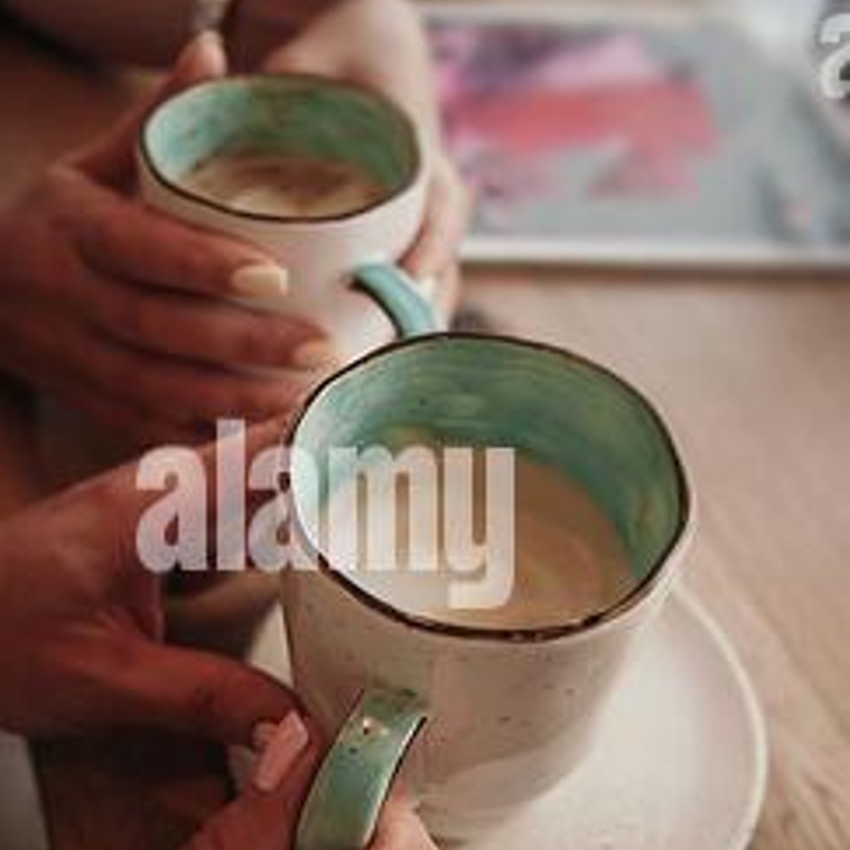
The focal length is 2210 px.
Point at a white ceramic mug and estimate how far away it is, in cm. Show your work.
Position in the image: (452, 669)
Edges: (362, 844), (543, 348)
Span in the image = √((543 - 362)² + (844 - 348)²) = 528 px
True span ≈ 12.2 cm
Depth = focal length · true span / span in the image = 2210 · 12.2 / 528 = 51.1 cm
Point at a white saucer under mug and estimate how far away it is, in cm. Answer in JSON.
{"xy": [613, 809], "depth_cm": 56.2}
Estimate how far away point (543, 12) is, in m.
0.93
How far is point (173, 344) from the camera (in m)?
0.64
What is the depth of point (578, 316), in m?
0.75
